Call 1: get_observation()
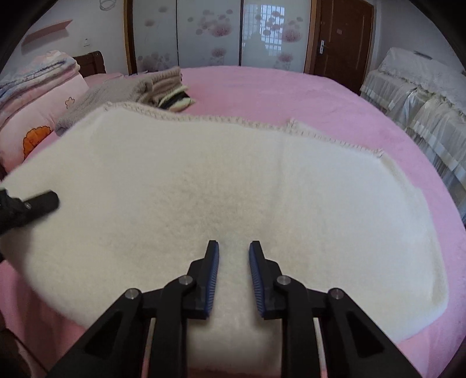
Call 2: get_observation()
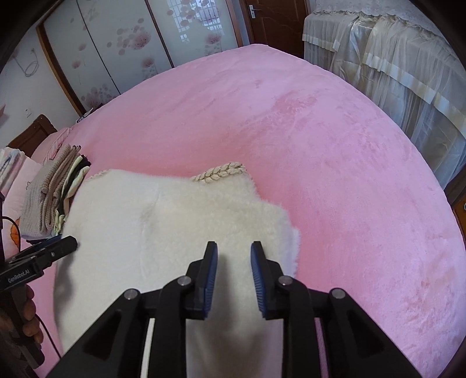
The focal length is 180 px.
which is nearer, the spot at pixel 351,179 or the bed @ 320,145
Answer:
The spot at pixel 351,179
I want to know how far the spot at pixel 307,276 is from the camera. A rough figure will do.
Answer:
~0.14 metres
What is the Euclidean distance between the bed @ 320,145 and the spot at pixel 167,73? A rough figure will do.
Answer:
~1.07 metres
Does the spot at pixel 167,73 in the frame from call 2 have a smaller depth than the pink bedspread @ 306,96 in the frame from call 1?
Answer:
No
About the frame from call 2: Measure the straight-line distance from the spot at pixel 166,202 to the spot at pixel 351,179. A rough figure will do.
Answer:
~0.21 metres
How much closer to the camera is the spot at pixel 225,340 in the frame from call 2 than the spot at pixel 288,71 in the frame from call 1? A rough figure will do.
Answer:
0.86 metres
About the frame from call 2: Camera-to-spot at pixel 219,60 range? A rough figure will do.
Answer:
~0.69 metres
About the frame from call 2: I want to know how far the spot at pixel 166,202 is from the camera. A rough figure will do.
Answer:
~0.17 metres
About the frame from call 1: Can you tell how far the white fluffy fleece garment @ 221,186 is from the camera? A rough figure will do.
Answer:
~0.15 metres
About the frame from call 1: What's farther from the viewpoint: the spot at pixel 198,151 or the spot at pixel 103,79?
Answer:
The spot at pixel 103,79
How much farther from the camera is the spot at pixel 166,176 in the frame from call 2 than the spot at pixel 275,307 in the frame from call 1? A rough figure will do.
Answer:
0.20 metres
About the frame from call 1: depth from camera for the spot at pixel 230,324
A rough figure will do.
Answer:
~0.09 metres
